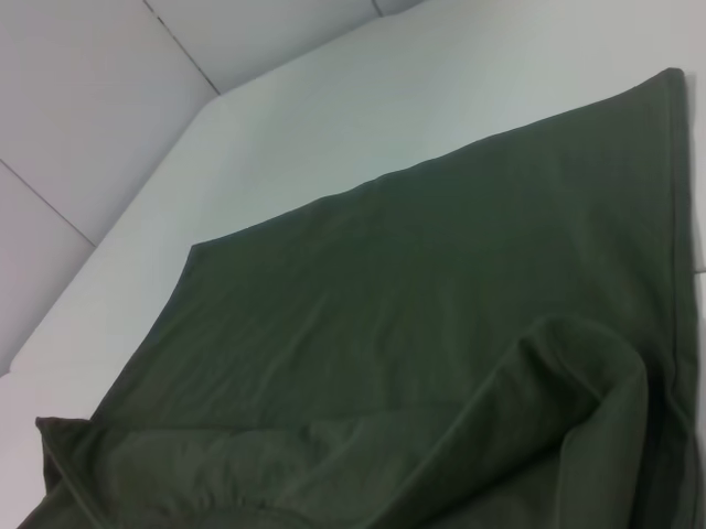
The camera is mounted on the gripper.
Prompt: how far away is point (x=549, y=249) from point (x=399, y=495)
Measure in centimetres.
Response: approx. 19.5 centimetres

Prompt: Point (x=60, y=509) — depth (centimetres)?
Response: approx. 52.2 centimetres

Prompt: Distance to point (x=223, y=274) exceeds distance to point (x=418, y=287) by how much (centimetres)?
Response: approx. 20.2 centimetres

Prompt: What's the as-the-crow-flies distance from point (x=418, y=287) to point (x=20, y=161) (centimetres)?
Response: approx. 71.5 centimetres

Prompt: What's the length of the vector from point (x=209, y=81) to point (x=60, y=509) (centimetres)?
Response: approx. 85.0 centimetres

